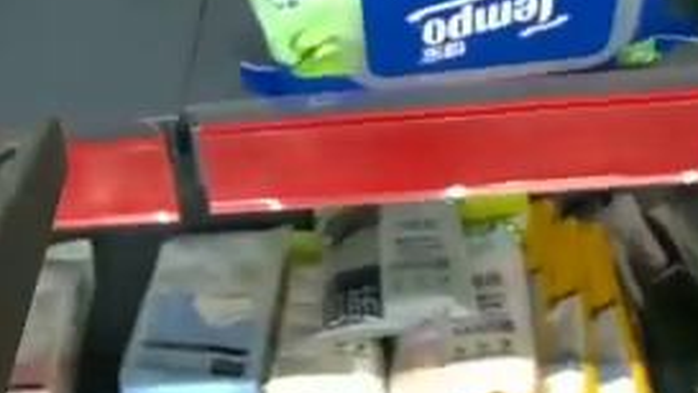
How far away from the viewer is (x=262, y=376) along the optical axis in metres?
0.736

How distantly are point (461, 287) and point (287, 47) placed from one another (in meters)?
0.405

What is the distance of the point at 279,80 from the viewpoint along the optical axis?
0.340 meters

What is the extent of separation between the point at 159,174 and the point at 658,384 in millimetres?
489

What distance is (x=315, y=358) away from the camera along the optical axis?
73.2 cm

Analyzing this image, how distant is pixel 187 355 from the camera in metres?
0.738

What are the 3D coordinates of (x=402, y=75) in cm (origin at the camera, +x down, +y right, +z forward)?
(-4.7, 2.0, 32.5)

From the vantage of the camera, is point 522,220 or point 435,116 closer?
point 435,116

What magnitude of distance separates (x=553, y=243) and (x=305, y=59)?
487mm

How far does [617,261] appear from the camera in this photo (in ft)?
2.476

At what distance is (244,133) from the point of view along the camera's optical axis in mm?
350

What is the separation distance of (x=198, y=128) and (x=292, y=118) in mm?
42

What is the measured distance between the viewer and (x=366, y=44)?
313mm

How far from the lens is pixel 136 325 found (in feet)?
2.626

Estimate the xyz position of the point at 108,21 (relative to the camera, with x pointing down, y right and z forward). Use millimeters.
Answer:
(-91, -125, 429)

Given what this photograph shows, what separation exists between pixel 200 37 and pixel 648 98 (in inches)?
8.19

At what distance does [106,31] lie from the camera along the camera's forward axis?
421mm

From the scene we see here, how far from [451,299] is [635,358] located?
6.31 inches

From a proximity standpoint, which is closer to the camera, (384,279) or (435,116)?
(435,116)

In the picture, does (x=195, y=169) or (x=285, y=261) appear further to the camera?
(x=285, y=261)

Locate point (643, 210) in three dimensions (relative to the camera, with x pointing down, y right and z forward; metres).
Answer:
(0.013, 0.274, 0.801)
